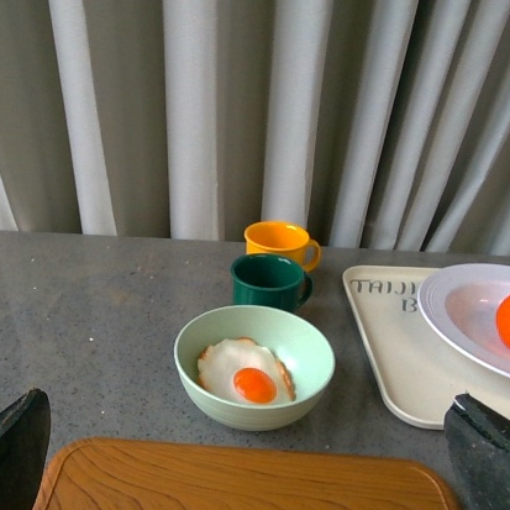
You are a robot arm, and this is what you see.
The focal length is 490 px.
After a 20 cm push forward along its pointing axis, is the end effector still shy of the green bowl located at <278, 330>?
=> Yes
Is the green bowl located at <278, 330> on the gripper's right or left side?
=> That's right.
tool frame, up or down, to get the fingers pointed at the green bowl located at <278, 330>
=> It's down.
